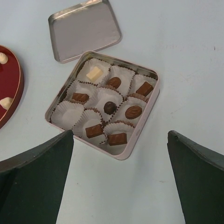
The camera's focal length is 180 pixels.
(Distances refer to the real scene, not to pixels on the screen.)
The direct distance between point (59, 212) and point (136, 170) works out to seventeen centimetres.
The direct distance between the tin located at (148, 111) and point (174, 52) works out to seventeen centimetres.
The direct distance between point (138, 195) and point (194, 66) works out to twenty-nine centimetres.
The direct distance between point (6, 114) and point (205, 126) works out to forty-four centimetres.
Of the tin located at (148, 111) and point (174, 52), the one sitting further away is point (174, 52).
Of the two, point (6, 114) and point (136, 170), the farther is point (6, 114).
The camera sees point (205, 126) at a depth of thirty-four centimetres.
